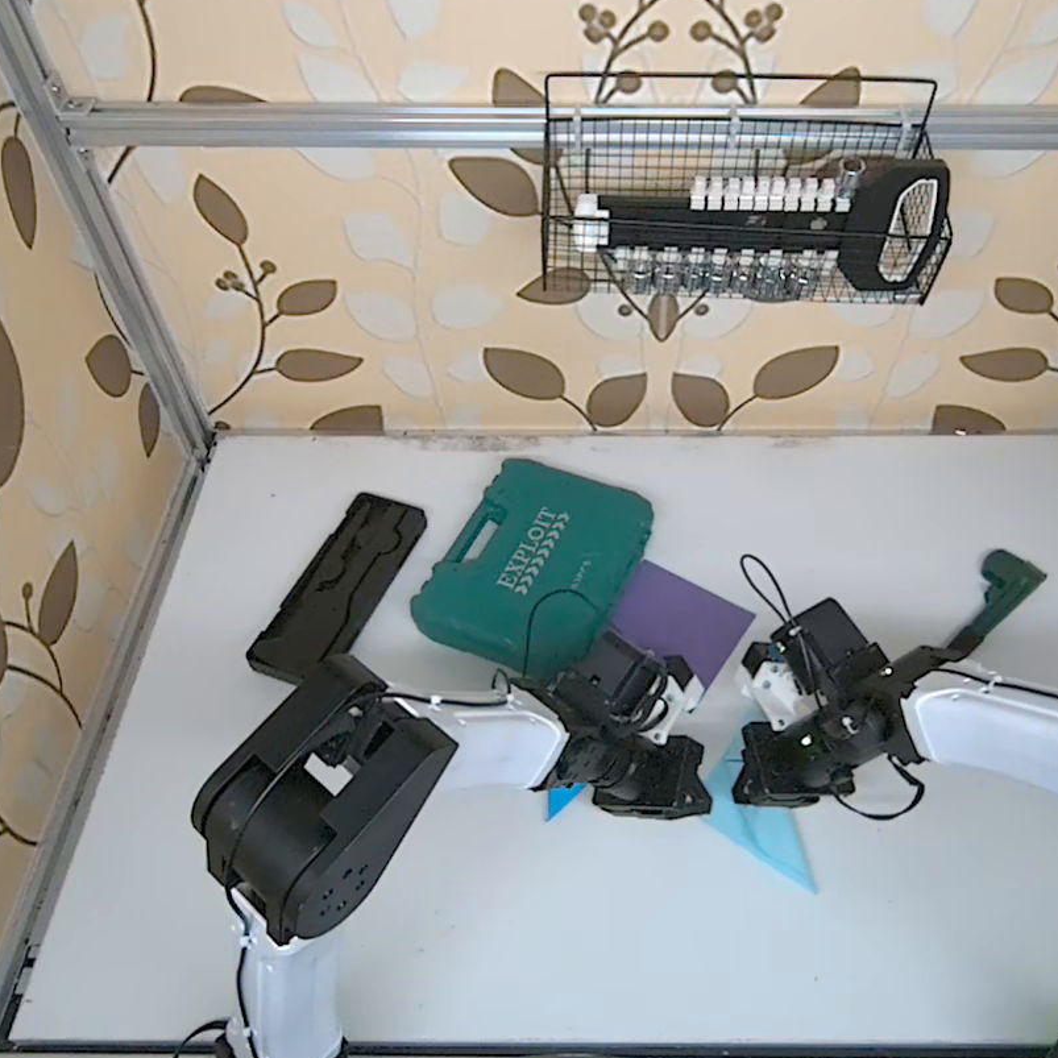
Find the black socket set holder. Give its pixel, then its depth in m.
(876, 223), 0.856 m
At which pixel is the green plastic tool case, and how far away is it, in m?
(538, 575), 1.036 m
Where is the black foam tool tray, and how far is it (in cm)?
(320, 622), 103.6 cm
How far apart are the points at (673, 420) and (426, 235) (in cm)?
39.3
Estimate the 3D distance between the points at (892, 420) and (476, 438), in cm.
53.6
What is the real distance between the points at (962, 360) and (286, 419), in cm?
85.7
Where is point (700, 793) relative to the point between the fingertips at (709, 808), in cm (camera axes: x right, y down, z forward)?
-1.0, -1.8, -1.5
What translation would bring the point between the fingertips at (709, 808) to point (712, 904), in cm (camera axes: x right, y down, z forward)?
0.1, 8.6, -1.1
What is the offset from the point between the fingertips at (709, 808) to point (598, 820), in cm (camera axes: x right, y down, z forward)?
-10.4, 0.1, -3.5
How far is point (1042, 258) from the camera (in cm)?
107.3
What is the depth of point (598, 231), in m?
0.844
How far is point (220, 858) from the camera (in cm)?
51.7
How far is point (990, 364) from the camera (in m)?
1.182
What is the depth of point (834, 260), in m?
0.887
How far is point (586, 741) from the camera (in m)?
0.734
